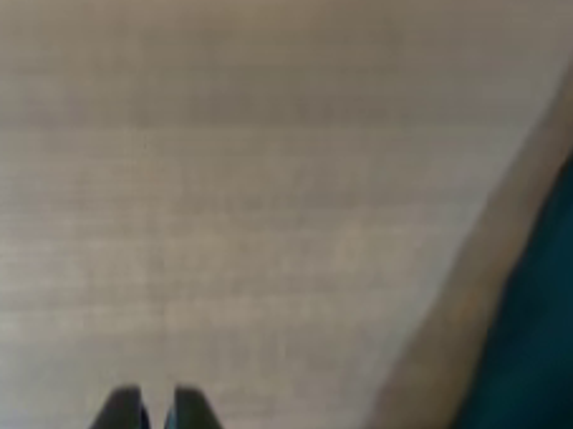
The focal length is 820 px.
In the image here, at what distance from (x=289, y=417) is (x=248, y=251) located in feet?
0.21

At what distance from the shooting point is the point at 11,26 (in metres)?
0.33

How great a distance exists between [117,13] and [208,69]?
0.151 ft

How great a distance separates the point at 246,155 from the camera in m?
0.34

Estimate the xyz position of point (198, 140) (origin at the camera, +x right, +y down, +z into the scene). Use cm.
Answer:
(-3.7, -3.1, 33.5)

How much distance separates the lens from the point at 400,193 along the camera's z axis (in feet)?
1.15

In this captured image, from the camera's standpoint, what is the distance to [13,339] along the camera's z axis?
29.7 cm

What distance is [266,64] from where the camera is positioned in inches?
13.84

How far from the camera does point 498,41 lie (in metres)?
0.38

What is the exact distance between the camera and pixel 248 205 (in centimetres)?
33.3

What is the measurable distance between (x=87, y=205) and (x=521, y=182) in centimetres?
18.4

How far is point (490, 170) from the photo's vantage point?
36.5cm

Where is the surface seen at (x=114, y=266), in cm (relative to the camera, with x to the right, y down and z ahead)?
(-6.7, 2.0, 31.3)

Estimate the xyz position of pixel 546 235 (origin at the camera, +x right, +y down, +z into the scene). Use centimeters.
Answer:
(10.5, 0.8, 35.8)

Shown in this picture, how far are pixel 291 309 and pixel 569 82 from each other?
0.17m

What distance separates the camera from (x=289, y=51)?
0.36 meters

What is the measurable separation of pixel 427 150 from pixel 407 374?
0.09 meters
